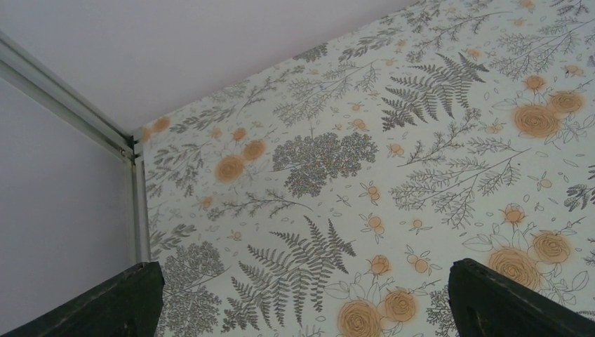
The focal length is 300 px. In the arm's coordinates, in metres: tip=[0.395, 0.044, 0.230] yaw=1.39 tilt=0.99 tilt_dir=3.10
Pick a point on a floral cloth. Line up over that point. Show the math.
Floral cloth: at (389, 159)
Spot straight below the gripper: (359, 325)
Error right in the image ≈ 0.053 m
Error up in the image ≈ 0.171 m
Image right, in the arm's axes = (cos(yaw), sin(yaw)) = (cos(1.39), sin(1.39)) = (0.180, 0.984)
Image up, in the arm's axes = (-sin(yaw), cos(yaw)) = (-0.984, 0.180)
Move = error right × image right + error up × image up = 0.053 × (0.180, 0.984) + 0.171 × (-0.984, 0.180) = (-0.159, 0.083) m
New position = tip + move = (0.395, 0.044) + (-0.159, 0.083) = (0.236, 0.127) m
Length of the move = √((-0.159)² + 0.083²) = 0.179 m
Lined up to begin with (within 0.02 m)? 0.179 ≥ 0.02, so no
